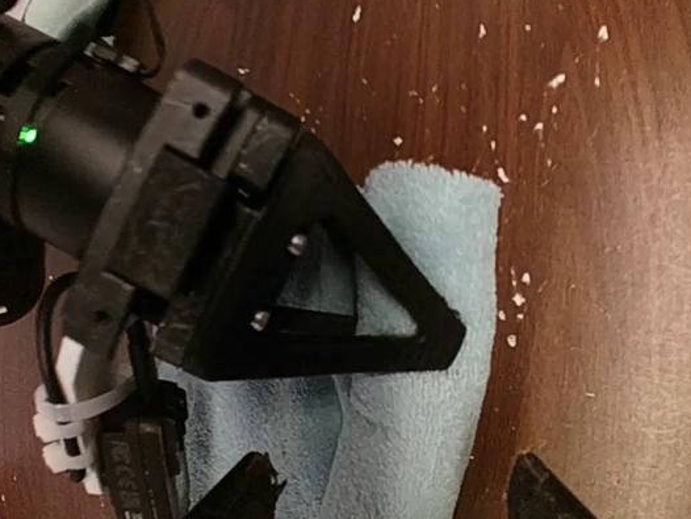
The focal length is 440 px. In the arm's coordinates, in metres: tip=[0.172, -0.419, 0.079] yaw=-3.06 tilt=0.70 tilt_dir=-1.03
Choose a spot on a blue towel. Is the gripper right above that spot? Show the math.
Blue towel: pixel (368, 450)
Where the gripper would land: (445, 431)
Error right in the picture: about -0.028 m
Error up in the picture: about -0.008 m
Picture right, in the arm's axes = (cos(yaw), sin(yaw)) = (cos(-3.06), sin(-3.06)) = (-0.997, -0.082)
Picture up, in the arm's axes = (-sin(yaw), cos(yaw)) = (0.082, -0.997)
Move = error right * picture right + error up * picture up = -0.028 * (-0.997, -0.082) + (-0.008) * (0.082, -0.997) = (0.027, 0.010) m
New position = tip + move = (0.172, -0.419) + (0.027, 0.010) = (0.199, -0.409) m
Distance to move = sqrt(0.027^2 + 0.010^2) = 0.029 m
Lined up (within 0.02 m)? 0.029 >= 0.02, so no
